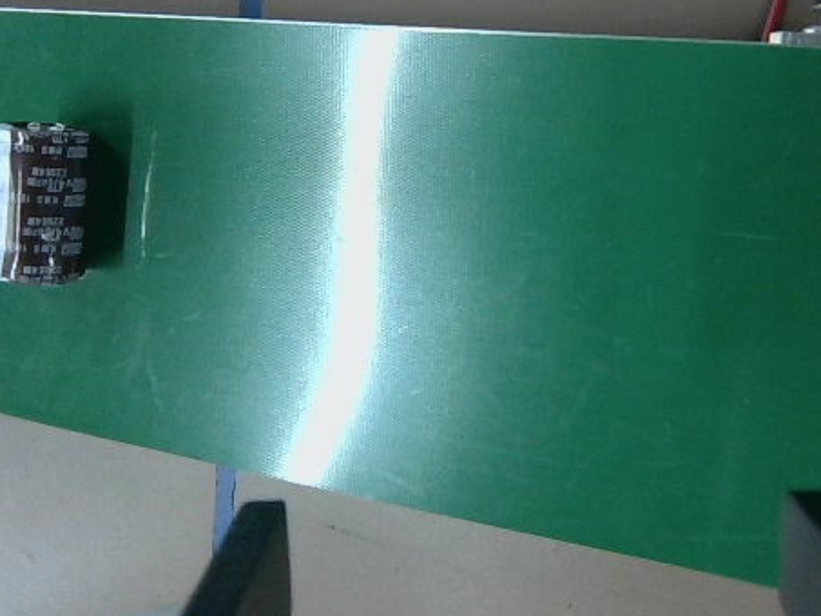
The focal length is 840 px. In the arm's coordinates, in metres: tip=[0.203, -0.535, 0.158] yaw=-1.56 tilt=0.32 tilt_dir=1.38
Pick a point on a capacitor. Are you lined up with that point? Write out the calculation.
Capacitor: pixel (37, 225)
Going straight down, the gripper lands at: (603, 397)
Error right in the picture: about -0.182 m
Error up in the picture: about 0.052 m
Picture right, in the arm's axes = (cos(yaw), sin(yaw)) = (cos(-1.56), sin(-1.56)) = (0.011, -1.000)
Picture up, in the arm's axes = (-sin(yaw), cos(yaw)) = (1.000, 0.011)
Move = error right * picture right + error up * picture up = -0.182 * (0.011, -1.000) + 0.052 * (1.000, 0.011) = (0.050, 0.183) m
Target = tip + move = (0.203, -0.535) + (0.050, 0.183) = (0.253, -0.352) m
Distance to move = sqrt(0.050^2 + 0.183^2) = 0.190 m
Lined up (within 0.02 m)? 0.190 >= 0.02, so no
